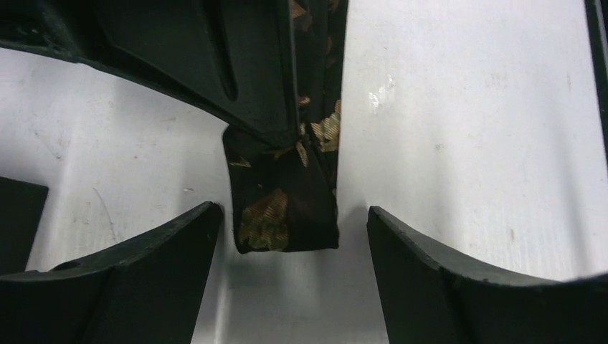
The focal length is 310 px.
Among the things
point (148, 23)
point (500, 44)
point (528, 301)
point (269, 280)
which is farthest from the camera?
point (500, 44)

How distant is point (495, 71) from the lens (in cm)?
17.6

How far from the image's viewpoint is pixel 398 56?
175mm

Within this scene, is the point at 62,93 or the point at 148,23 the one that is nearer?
the point at 148,23

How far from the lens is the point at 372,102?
16.9cm

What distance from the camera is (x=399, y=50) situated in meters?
0.176

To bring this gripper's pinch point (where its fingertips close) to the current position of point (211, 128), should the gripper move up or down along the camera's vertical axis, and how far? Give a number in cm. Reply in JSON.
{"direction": "up", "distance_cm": 4.2}

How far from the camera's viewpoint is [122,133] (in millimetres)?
159

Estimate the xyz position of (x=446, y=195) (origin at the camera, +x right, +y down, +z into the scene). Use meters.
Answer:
(0.075, 0.010, 0.160)

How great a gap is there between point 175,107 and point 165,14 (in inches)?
3.33

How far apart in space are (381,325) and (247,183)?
0.093 m

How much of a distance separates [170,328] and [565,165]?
204 mm

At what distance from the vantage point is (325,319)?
14.6 cm

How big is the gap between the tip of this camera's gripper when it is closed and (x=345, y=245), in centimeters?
3.2

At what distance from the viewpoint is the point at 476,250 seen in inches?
6.12

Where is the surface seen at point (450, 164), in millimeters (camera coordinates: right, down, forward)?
(79, -6, 164)

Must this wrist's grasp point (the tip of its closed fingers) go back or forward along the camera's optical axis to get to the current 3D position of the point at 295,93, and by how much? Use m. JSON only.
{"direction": "back", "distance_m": 0.039}

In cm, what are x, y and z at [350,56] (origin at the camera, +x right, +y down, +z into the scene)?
(2.7, -6.7, 17.4)

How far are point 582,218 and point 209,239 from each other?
18.9 cm

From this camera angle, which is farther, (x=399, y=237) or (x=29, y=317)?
(x=399, y=237)

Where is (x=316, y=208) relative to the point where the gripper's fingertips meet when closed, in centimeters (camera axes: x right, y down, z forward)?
(1.2, -0.1, 0.3)

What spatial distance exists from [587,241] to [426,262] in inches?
5.49

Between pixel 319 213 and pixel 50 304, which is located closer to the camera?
pixel 50 304

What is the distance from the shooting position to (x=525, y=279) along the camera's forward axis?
64 mm

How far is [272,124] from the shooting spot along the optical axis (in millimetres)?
120

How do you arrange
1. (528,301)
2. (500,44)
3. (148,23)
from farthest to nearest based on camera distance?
(500,44)
(148,23)
(528,301)

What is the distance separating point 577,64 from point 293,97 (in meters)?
0.181
